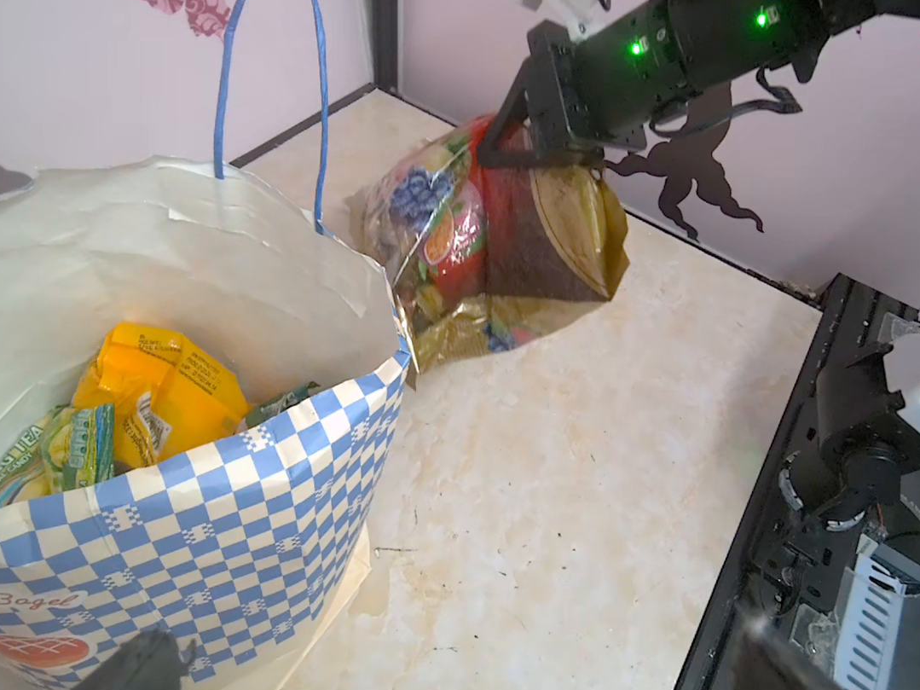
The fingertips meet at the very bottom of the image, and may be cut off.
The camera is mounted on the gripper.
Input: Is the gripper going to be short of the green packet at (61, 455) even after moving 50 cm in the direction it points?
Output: No.
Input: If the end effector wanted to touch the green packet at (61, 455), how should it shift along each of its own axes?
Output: Left: 27.4 cm, down: 16.5 cm, forward: 26.6 cm.
